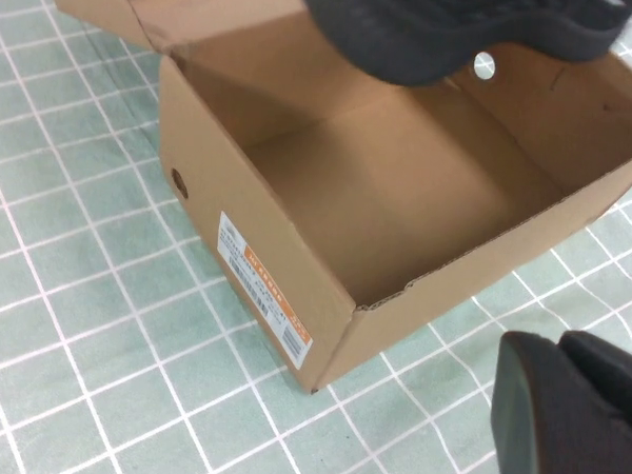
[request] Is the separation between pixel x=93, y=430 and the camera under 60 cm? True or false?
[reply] true
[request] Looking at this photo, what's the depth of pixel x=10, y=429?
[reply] It's 37.7 cm away.
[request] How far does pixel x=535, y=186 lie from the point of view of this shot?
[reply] Looks like 57.2 cm.
